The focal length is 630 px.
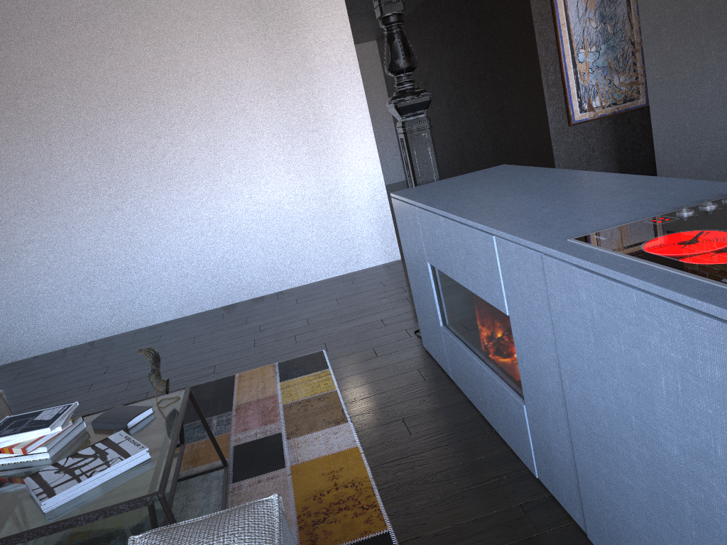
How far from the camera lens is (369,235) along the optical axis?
532cm

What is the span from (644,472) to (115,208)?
4518mm

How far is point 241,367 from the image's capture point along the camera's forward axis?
3.68 meters

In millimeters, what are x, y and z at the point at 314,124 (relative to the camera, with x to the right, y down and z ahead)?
(-391, -1222, 5059)

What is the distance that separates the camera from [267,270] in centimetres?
523

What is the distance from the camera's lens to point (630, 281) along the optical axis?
115cm

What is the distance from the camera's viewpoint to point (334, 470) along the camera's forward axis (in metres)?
2.34

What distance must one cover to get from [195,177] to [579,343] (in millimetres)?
4102

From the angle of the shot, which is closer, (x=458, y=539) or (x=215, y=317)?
(x=458, y=539)

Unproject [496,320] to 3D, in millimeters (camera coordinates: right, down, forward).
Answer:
(433, 143, 2048)

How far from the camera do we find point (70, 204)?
15.9 feet

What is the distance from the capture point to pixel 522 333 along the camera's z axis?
1792 millimetres

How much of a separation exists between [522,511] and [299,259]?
362 centimetres

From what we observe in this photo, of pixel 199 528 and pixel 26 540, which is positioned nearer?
pixel 199 528

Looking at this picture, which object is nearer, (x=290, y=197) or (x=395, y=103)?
(x=395, y=103)

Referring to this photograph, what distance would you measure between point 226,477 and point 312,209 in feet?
10.1

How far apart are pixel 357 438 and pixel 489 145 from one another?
5.01 meters

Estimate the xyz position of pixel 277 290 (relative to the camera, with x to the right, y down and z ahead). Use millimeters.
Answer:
(-718, 118, 5282)

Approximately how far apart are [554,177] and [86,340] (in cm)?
410

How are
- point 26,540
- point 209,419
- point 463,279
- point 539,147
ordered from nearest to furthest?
point 26,540
point 463,279
point 209,419
point 539,147

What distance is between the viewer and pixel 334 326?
402 cm

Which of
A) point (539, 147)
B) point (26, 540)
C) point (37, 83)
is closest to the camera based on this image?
point (26, 540)

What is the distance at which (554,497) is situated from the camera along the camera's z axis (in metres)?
1.91
